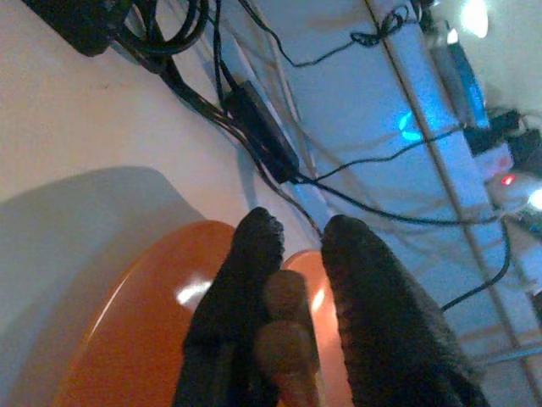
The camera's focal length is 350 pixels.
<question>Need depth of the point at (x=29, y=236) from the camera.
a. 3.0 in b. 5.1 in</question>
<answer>b</answer>
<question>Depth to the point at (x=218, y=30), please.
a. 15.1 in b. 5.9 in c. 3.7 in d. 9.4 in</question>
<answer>a</answer>
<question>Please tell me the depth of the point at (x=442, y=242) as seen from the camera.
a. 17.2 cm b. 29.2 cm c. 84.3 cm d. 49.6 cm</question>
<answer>d</answer>
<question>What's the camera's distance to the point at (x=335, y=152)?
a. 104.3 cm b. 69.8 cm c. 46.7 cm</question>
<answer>c</answer>
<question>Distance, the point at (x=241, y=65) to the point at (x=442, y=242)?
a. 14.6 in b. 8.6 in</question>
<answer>a</answer>
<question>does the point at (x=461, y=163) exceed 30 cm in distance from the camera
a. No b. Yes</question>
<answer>b</answer>
